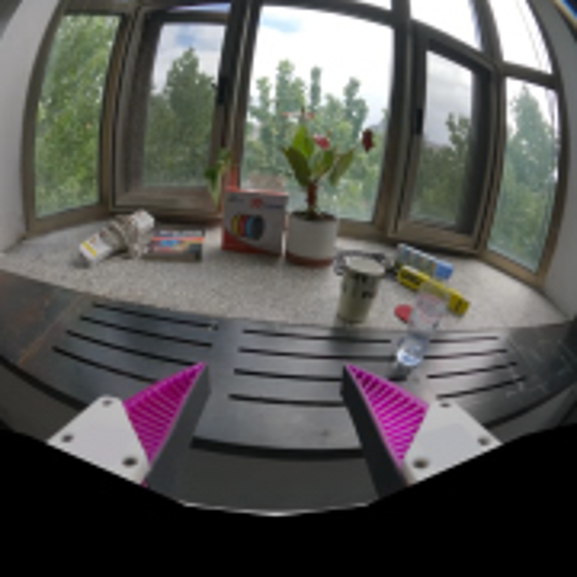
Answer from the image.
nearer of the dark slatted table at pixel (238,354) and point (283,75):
dark slatted table at pixel (238,354)
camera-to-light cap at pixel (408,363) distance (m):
0.516
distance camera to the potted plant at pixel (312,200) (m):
0.879
